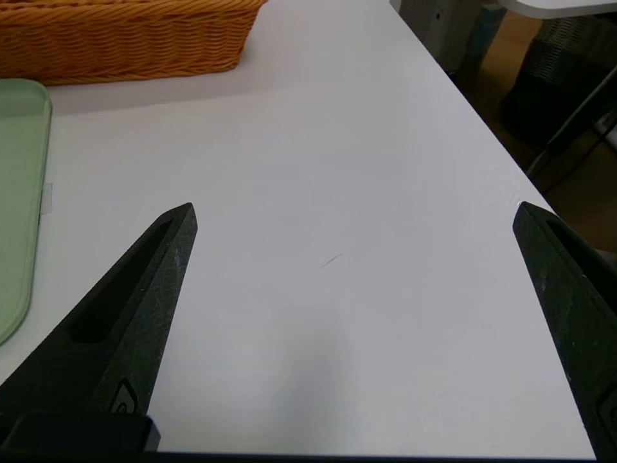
Can you tell if pixel x=303, y=367 is closer to the camera than the orange basket at x=95, y=44? Answer: yep
From the camera, how far is pixel x=426, y=304? Tell me briefly. Answer: In camera coordinates, pixel x=426, y=304 has a depth of 11.3 inches.
Is the distance from the camera to pixel x=241, y=217 smaller than the distance from the camera to pixel x=528, y=60? Answer: yep
Would you say pixel x=276, y=377 is behind pixel x=285, y=30, depth-wise, from the camera's view? Answer: nope
Give an estimate of the distance between the orange basket at x=95, y=44 and pixel x=352, y=143. Tell me briefly. Answer: Pixel x=352, y=143 lies at a distance from the orange basket at x=95, y=44 of about 9.4 inches.
Can you tell how far pixel x=352, y=143 is from the camera? Tell me briefly. Answer: From where the picture was taken, pixel x=352, y=143 is about 15.0 inches away.
Pixel x=276, y=377 is how far from pixel x=303, y=367? Tell me briefly. Answer: The segment joining pixel x=303, y=367 and pixel x=276, y=377 has a length of 0.7 inches.
Length of the straight line joining pixel x=528, y=60 and pixel x=241, y=217? Tell me briefly. Answer: distance from pixel x=528, y=60 to pixel x=241, y=217 is roughly 60.3 inches
